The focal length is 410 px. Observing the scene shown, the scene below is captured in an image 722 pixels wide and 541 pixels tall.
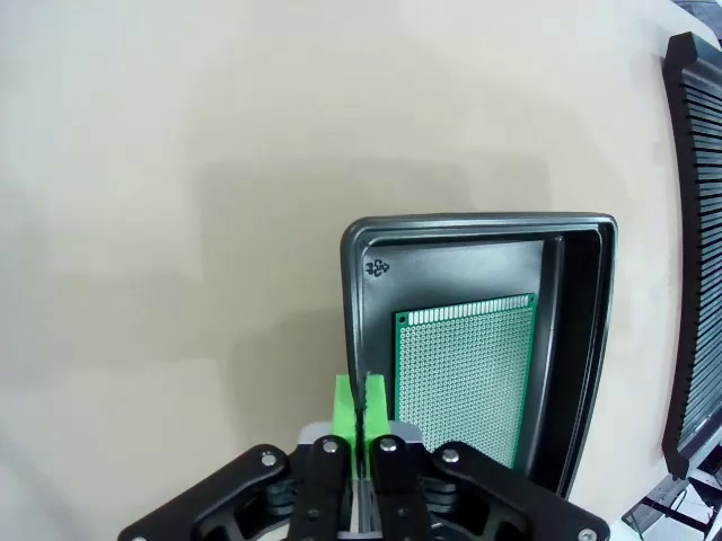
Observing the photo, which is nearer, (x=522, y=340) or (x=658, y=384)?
(x=522, y=340)

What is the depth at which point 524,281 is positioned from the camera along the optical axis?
174 mm

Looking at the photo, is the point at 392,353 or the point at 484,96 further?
the point at 484,96

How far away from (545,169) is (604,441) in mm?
249

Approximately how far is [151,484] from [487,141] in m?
0.267

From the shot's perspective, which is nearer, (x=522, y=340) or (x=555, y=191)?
(x=522, y=340)

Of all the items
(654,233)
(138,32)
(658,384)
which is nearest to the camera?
(138,32)

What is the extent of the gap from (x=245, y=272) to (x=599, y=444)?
32.8cm

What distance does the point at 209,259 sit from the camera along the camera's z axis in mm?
176

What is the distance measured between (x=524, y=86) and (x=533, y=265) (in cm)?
12.6

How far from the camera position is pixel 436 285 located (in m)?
0.159

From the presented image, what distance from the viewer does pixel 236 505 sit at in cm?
8.5

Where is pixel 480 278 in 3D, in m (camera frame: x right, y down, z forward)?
(0.050, 0.002, 0.166)

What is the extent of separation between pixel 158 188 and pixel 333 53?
107 millimetres

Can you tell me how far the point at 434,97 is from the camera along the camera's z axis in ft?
0.664

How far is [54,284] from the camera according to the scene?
0.496ft

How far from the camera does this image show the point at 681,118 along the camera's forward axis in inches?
10.86

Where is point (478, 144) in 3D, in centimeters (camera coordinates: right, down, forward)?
(6.6, -7.4, 21.5)

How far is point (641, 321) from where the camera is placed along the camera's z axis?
0.293 meters

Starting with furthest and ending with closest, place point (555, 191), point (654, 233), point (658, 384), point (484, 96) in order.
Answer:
point (658, 384), point (654, 233), point (555, 191), point (484, 96)

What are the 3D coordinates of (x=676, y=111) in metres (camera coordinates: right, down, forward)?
(0.300, -0.157, 0.278)

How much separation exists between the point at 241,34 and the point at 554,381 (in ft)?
0.752

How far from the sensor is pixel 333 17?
0.584 feet
